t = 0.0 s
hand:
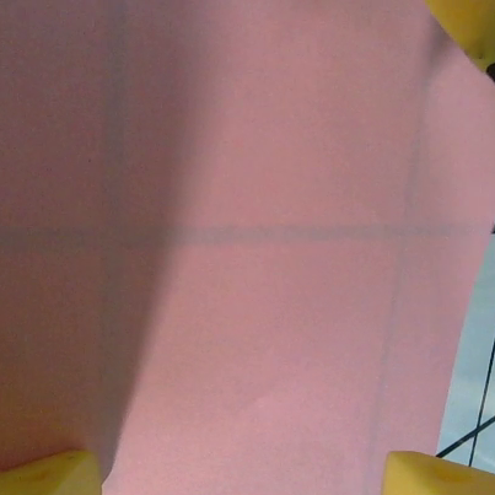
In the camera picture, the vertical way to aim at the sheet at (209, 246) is up.
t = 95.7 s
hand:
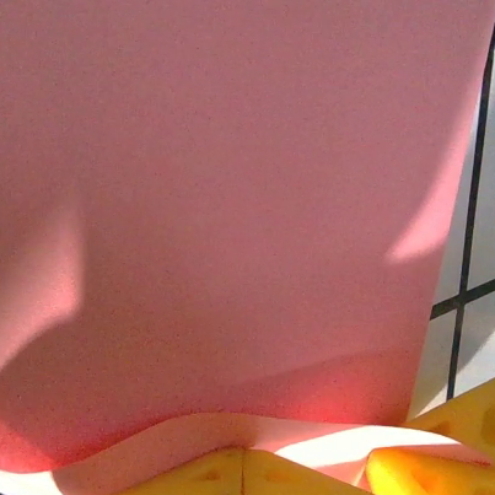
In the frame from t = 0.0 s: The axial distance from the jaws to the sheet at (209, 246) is 2.7 cm.
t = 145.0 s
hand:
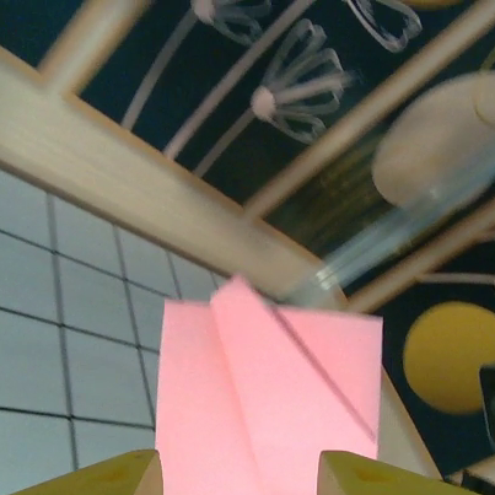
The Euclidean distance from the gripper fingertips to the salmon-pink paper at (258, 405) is 11.4 cm.
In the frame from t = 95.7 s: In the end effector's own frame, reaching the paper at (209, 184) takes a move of 0.5 cm left, 5.5 cm up and 0.6 cm forward.
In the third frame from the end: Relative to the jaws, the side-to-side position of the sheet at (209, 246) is 0.6 cm left.
